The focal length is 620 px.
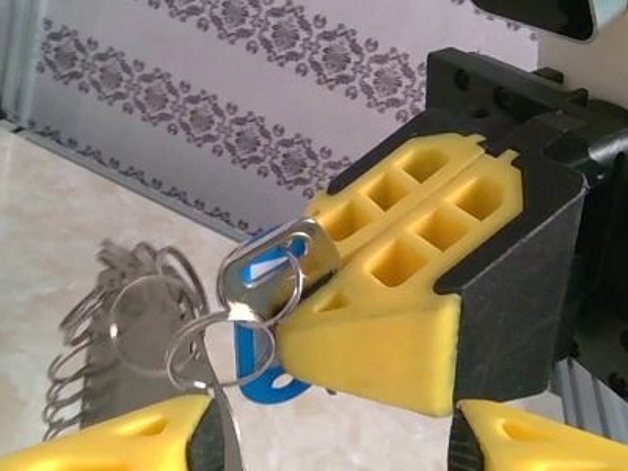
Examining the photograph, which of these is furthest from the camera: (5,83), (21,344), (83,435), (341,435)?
(5,83)

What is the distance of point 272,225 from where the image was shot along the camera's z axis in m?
0.757

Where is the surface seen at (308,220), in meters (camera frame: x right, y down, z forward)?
(-0.001, -0.003, 0.128)

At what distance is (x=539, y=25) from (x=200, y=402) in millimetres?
109

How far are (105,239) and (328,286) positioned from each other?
1.673ft

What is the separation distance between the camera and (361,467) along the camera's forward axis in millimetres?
491

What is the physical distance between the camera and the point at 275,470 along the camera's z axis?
1.517 feet

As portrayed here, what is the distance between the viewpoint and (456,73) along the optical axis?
0.173 metres

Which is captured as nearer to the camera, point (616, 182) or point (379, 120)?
point (616, 182)

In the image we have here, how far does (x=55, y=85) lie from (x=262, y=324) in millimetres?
715

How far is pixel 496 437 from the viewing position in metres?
0.077

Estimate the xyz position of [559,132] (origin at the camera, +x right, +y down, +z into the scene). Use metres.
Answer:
(0.055, -0.023, 0.135)

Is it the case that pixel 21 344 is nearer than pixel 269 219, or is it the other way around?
pixel 21 344

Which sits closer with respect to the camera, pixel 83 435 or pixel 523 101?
pixel 83 435

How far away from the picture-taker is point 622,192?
0.139 m

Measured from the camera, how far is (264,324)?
0.427 ft

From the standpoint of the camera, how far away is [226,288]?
12.3cm

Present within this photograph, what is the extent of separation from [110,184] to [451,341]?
0.611m

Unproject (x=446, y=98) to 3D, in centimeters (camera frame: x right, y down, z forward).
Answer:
(3.9, -4.1, 18.0)

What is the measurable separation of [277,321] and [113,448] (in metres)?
0.058

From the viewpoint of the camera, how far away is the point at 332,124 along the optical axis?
67.7 cm

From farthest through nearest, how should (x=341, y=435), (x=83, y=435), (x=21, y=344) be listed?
(x=341, y=435)
(x=21, y=344)
(x=83, y=435)
